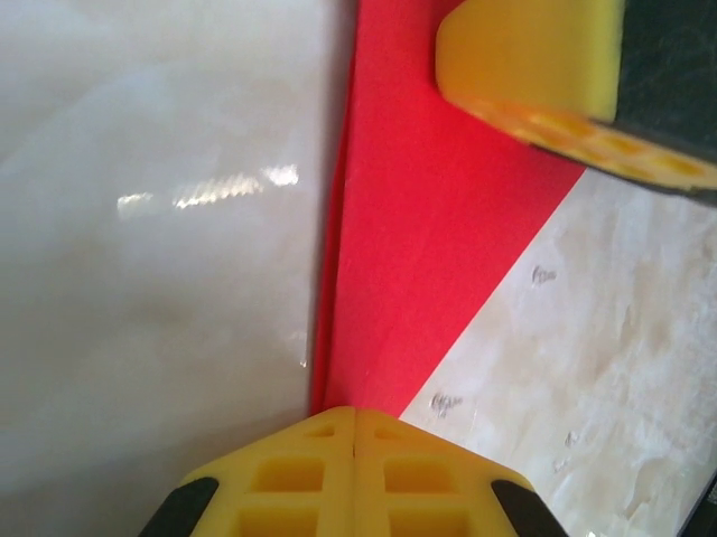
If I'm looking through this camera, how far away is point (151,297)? Its depth is about 0.069 m.
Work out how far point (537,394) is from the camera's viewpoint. Roughly 0.145 m.
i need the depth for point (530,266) That's 0.133 m.
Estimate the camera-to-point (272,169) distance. The depth is 0.079 m.
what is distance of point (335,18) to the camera It's roughly 0.083 m from the lens.
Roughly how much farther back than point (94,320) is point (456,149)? The gap is 0.037 m.
